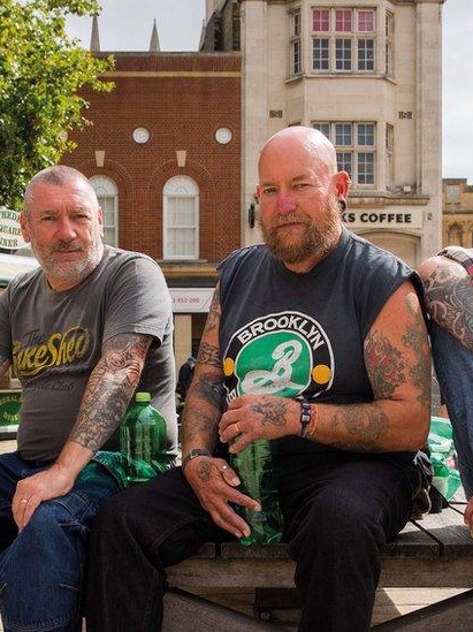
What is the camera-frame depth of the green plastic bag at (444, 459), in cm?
352.0
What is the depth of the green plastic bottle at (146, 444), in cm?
311.9
